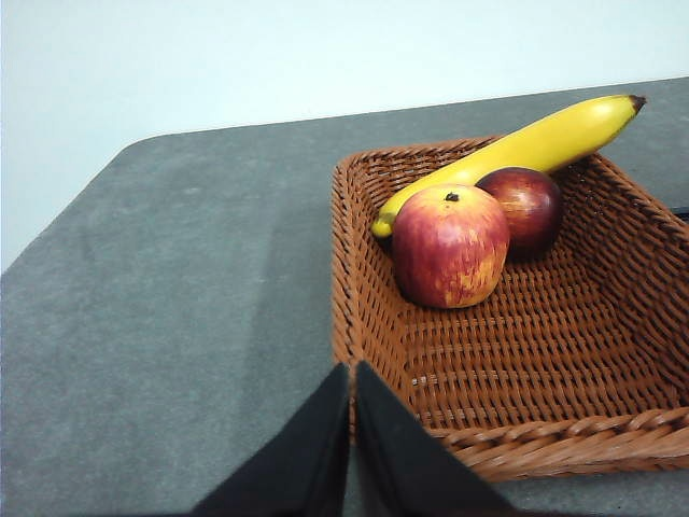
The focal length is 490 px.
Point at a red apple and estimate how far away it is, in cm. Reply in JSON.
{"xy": [450, 237], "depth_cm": 26.9}
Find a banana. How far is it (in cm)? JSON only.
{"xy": [577, 129], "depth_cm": 33.6}
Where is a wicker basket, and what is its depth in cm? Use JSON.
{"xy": [553, 377], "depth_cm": 25.7}
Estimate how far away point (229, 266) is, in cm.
39.2
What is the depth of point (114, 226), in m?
0.466
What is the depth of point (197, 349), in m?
0.313
